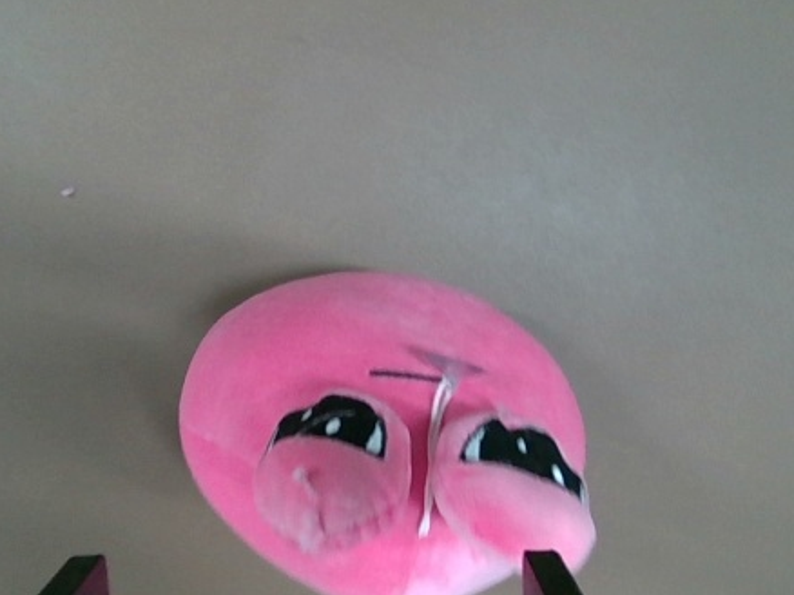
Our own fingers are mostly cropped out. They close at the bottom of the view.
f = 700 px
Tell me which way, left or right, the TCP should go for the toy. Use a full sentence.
Relative to the end effector, the toy falls on the right.
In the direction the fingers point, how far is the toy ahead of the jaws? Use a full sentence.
The approach-axis offset between the TCP and the toy is 8.8 centimetres.
